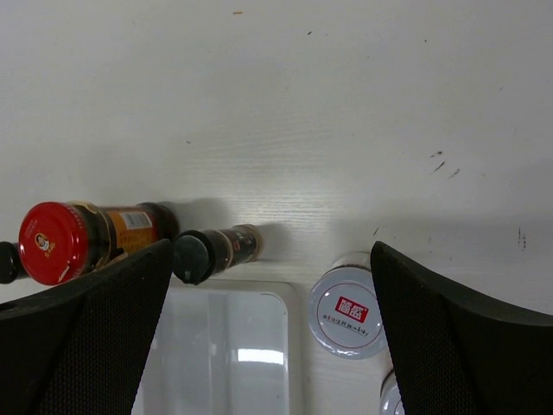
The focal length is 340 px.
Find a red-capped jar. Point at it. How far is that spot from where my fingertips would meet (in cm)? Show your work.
Where the fingertips would meet: pixel (270, 248), depth ≈ 14.9 cm
Red-capped jar: pixel (70, 239), depth ≈ 25.3 cm
Forward = object depth - fingertip depth = 25.3 - 14.9 = 10.4 cm
Right of the fingertips ≈ -15.5 cm
Down from the fingertips ≈ 0.7 cm
Total distance = sqrt(forward^2 + right^2 + down^2) = sqrt(10.4^2 + (-15.5)^2 + 0.7^2) = 18.7 cm
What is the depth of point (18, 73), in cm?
45.7
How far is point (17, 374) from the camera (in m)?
0.064
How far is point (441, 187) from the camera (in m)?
0.298
